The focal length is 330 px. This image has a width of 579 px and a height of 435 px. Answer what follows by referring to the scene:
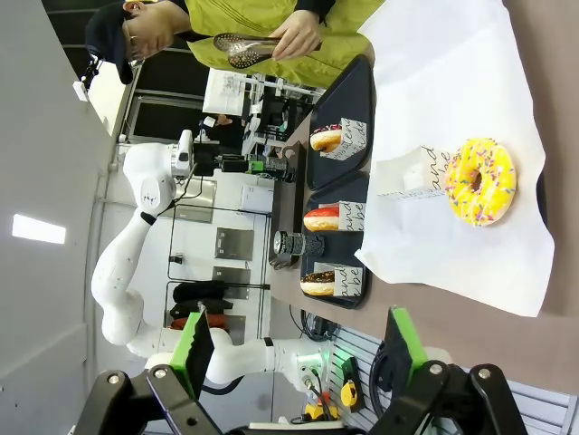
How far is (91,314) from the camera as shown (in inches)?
123.53

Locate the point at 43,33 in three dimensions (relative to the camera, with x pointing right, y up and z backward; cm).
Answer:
(-180.5, 139.0, -160.2)

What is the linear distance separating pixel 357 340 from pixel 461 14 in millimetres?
787

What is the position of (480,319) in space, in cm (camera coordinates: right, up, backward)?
(21.2, -10.6, -31.1)

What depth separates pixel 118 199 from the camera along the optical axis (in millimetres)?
3631

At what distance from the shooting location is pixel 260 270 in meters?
3.904

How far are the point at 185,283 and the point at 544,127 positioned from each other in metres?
3.736

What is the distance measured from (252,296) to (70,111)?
283.1 cm

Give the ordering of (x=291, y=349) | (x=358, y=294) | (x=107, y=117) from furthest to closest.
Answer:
(x=107, y=117)
(x=291, y=349)
(x=358, y=294)

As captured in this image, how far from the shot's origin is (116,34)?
57.8 centimetres

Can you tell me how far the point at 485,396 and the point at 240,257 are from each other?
3.859 metres

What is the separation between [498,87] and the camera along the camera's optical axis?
0.943 ft

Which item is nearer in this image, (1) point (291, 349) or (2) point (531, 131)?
(2) point (531, 131)

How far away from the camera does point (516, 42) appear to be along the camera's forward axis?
0.267 meters

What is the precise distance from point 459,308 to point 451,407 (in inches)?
11.55

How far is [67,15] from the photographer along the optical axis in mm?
2892

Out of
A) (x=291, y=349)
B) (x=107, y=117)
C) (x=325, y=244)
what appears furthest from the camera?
(x=107, y=117)

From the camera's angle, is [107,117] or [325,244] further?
[107,117]

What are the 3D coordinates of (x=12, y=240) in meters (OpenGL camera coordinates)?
(-2.056, -0.123, -1.794)

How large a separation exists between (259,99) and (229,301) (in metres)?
2.268

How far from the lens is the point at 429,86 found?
1.311 ft

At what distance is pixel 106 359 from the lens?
3.133 m

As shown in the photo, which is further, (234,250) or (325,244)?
(234,250)
